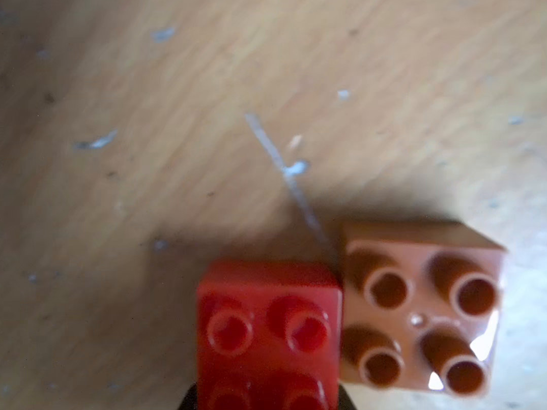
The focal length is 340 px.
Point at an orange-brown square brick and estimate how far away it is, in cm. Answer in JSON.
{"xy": [423, 308], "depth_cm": 7.7}
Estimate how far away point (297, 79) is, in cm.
8.4
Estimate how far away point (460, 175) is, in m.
0.084
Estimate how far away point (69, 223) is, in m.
0.098
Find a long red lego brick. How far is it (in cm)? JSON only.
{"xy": [266, 372], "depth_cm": 7.5}
